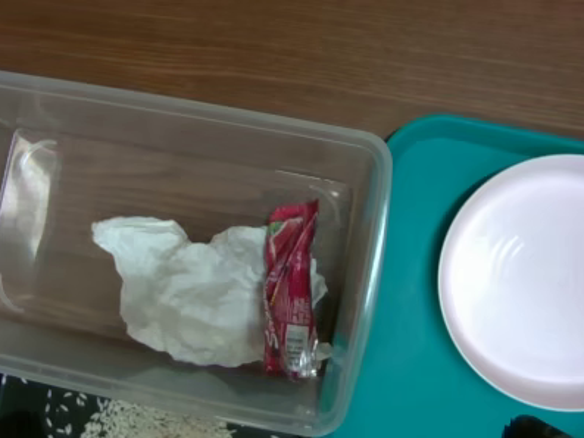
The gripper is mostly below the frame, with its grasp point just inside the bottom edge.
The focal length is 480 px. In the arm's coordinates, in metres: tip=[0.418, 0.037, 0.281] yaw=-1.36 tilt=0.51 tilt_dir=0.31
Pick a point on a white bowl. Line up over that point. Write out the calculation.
White bowl: pixel (571, 266)
Spot straight below the gripper: (293, 328)
Error right in the image: about 0.213 m
Error up in the image: about 0.048 m
Image right, in the arm's axes = (cos(yaw), sin(yaw)) = (cos(-1.36), sin(-1.36)) = (0.209, -0.978)
Image up, in the arm's axes = (-sin(yaw), cos(yaw)) = (0.978, 0.209)
Move = error right * image right + error up * image up = 0.213 * (0.209, -0.978) + 0.048 * (0.978, 0.209) = (0.091, -0.198) m
Goal = tip + move = (0.418, 0.037) + (0.091, -0.198) = (0.509, -0.161) m
Length of the move = sqrt(0.091^2 + (-0.198)^2) = 0.218 m
Lined up already (within 0.02 m)? 0.218 >= 0.02, so no
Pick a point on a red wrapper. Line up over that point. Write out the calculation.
Red wrapper: pixel (290, 235)
Spot straight below the gripper: (293, 328)
Error right in the image: about -0.003 m
Error up in the image: about 0.068 m
Image right, in the arm's axes = (cos(yaw), sin(yaw)) = (cos(-1.36), sin(-1.36)) = (0.209, -0.978)
Image up, in the arm's axes = (-sin(yaw), cos(yaw)) = (0.978, 0.209)
Move = error right * image right + error up * image up = -0.003 * (0.209, -0.978) + 0.068 * (0.978, 0.209) = (0.066, 0.017) m
Goal = tip + move = (0.418, 0.037) + (0.066, 0.017) = (0.484, 0.054) m
Length of the move = sqrt(0.066^2 + 0.017^2) = 0.068 m
Lined up already (within 0.02 m)? 0.068 >= 0.02, so no
